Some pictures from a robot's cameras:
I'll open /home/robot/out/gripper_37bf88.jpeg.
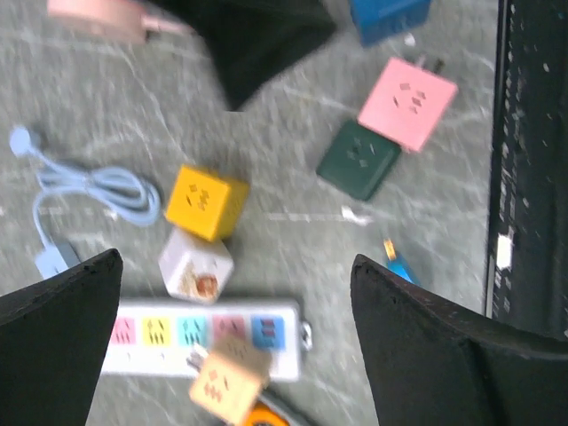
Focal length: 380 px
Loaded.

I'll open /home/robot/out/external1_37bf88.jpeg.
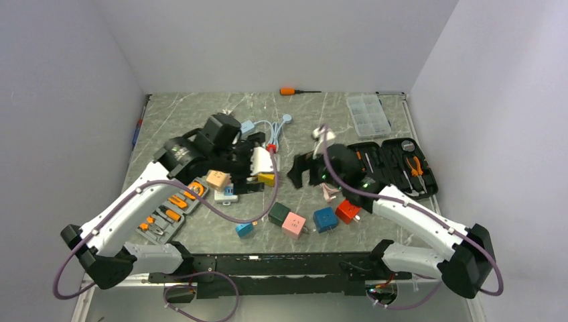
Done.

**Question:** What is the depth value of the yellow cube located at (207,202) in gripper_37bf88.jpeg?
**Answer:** roughly 37.8 centimeters

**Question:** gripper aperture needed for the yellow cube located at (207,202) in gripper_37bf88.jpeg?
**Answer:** roughly 7.6 centimeters

